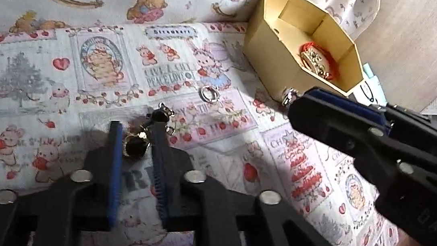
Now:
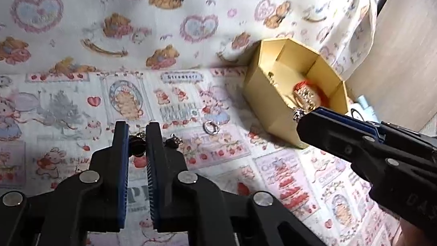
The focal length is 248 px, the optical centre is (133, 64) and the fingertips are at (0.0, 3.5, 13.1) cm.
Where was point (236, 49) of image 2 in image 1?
[235, 1]
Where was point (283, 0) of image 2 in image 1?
out of view
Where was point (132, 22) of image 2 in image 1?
out of view
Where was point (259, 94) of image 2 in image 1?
[265, 53]
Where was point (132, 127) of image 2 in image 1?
[109, 95]
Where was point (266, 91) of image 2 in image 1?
[274, 50]
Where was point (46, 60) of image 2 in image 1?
[4, 16]
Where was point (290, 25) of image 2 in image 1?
out of view
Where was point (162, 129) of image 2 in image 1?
[149, 97]
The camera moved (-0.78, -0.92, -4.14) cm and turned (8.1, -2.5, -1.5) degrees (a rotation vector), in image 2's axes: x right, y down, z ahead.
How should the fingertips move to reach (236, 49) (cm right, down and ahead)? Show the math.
Same point in image 1: (235, 1)
Lens distortion: too large to triangulate
Depth by eye ≈ 24.5 cm
Right of the camera ≈ 10.9 cm
Down from the camera ≈ -1.6 cm
From the fingertips = (right, down, depth) − fingertips = (10.9, -1.6, 24.5) − (0.0, 3.5, 13.1) = (10.9, -5.1, 11.4) cm
Between the fingers? no
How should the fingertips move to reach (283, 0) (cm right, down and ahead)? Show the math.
Same point in image 1: out of view, so can't triangulate
Depth by eye ≈ 20.8 cm
Right of the camera ≈ 14.9 cm
Down from the camera ≈ -6.4 cm
From the fingertips = (right, down, depth) − fingertips = (14.9, -6.4, 20.8) − (0.0, 3.5, 13.1) = (14.9, -9.9, 7.7) cm
Between the fingers? no
